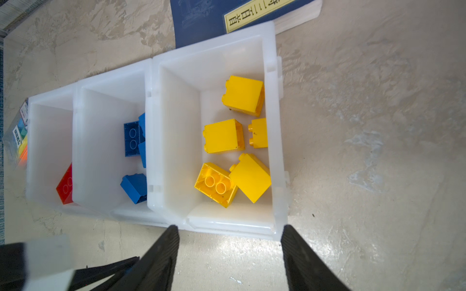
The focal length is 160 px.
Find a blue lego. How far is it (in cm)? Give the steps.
Position in the image: (133, 184)
Edges: (133, 174), (134, 203)
Span in the image = sqrt((134 - 133)^2 + (203 - 174)^2) = 29 px
Physical span: about 4.0 cm
Distance = focal length * physical span / span in the image = 160 * 4.0 / 29 = 22.1 cm
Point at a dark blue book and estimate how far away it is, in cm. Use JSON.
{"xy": [204, 19], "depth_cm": 22.6}
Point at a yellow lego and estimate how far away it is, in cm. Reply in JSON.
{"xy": [243, 98], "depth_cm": 18.3}
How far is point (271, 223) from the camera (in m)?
0.155
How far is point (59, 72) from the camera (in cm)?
36.9
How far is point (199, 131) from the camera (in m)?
0.227
